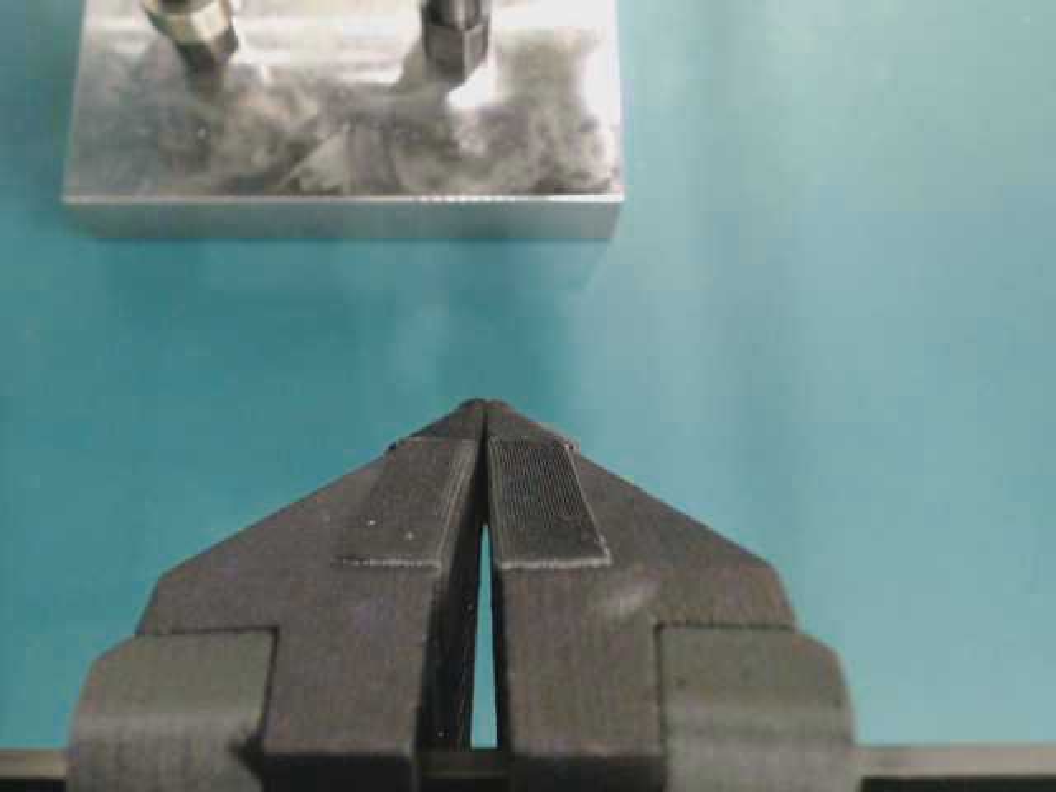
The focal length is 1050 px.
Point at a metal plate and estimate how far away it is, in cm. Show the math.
Position in the image: (327, 132)
Edge pixels: (73, 118), (621, 118)
Span in the image = 621 - 73 = 548 px
Actual span ~ 13.0 cm
Distance = focal length * actual span / span in the image = 1050 * 13.0 / 548 = 24.9 cm
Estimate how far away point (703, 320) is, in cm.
25.4
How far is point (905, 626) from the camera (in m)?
0.23
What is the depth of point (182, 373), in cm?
24.7
